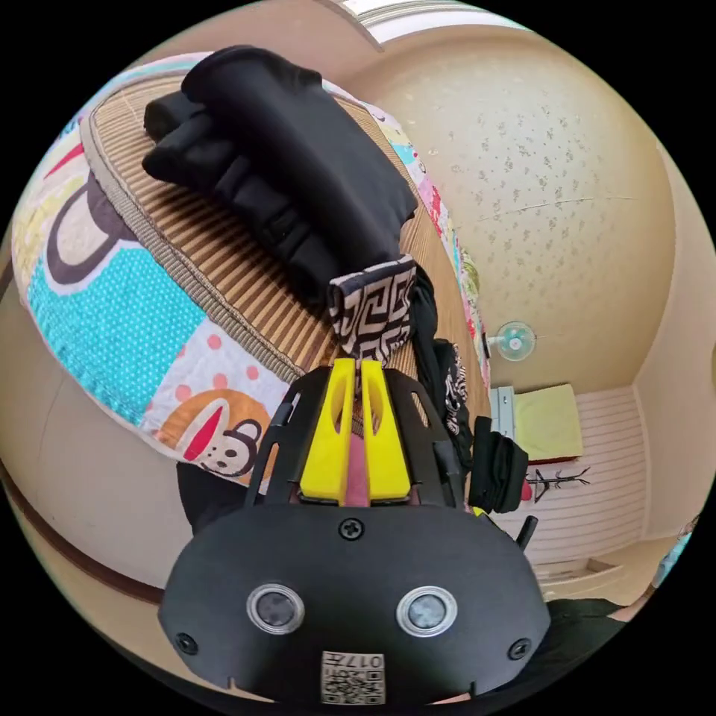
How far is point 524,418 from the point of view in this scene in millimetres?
2862

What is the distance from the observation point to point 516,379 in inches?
120.17

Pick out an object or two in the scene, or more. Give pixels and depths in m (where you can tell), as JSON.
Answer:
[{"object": "mat", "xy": [224, 253], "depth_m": 0.142}, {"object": "patchwork quilt", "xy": [112, 313]}, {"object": "patterned cuff", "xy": [374, 309]}]

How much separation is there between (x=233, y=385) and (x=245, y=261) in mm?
111

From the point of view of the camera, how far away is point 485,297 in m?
2.14

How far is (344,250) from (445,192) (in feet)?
6.72

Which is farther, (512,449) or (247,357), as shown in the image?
(512,449)

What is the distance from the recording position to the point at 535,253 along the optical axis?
4.989ft

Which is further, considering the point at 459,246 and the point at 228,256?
the point at 459,246

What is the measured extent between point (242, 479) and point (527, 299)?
2864 mm

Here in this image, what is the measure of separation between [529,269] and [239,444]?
265.3 cm

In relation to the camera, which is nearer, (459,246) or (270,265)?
(270,265)

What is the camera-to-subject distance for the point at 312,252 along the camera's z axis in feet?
0.57

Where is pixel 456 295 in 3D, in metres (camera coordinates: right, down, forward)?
(0.490, -0.373, 1.006)

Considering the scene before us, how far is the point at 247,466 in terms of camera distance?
0.480ft

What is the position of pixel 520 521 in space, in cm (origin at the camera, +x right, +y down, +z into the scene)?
(254.3, 249.4, 224.3)

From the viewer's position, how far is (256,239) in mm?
162

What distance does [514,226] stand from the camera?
1413 millimetres
